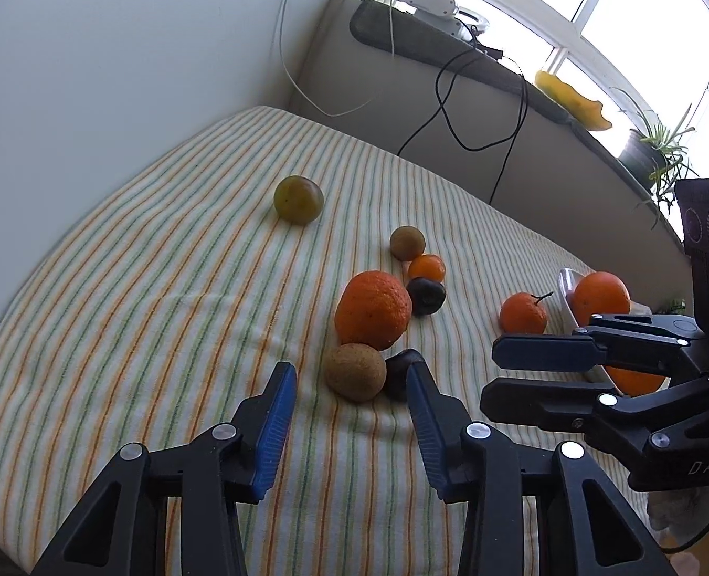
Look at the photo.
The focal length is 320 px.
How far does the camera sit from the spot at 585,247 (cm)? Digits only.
60.1
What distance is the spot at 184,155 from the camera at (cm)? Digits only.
21.7
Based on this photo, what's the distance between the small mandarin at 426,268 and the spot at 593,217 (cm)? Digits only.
60.1
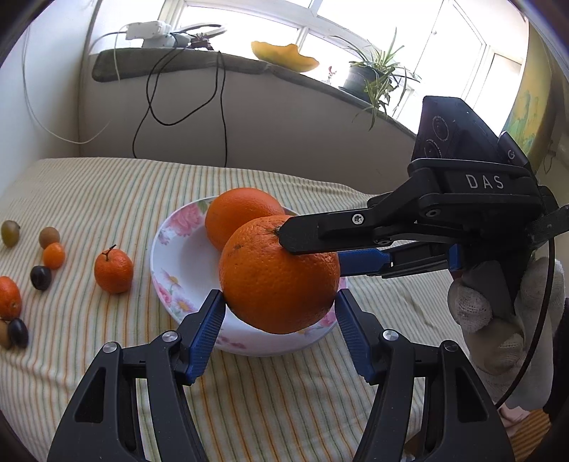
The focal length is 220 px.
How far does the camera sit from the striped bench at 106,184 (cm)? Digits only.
22.2
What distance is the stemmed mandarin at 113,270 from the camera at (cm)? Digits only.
13.1
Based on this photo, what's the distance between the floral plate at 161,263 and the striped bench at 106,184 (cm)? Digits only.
18.5
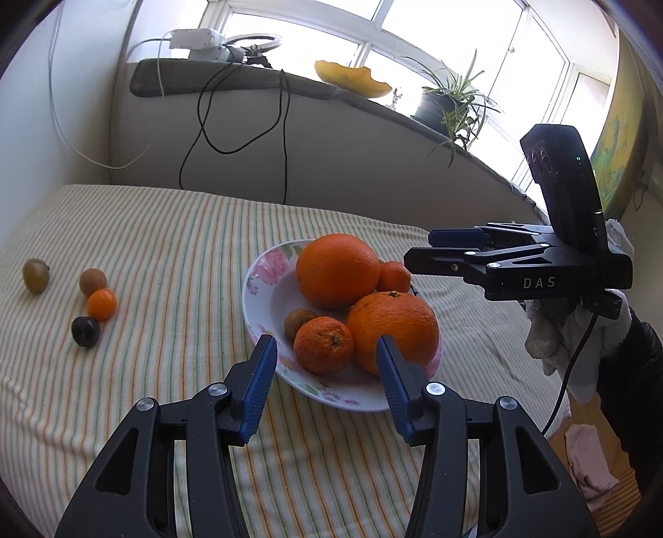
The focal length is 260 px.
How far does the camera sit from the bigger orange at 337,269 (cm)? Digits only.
19.5
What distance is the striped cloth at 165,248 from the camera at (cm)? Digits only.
22.0
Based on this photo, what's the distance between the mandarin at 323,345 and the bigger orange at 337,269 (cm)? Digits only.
6.5
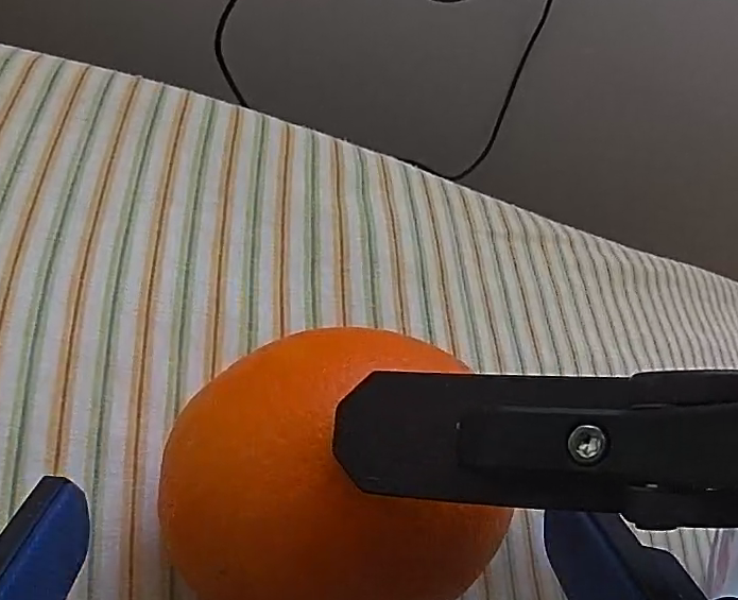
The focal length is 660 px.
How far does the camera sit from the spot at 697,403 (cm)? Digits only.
7.2
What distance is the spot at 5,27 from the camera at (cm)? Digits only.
34.7
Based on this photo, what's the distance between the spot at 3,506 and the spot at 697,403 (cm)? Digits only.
12.9
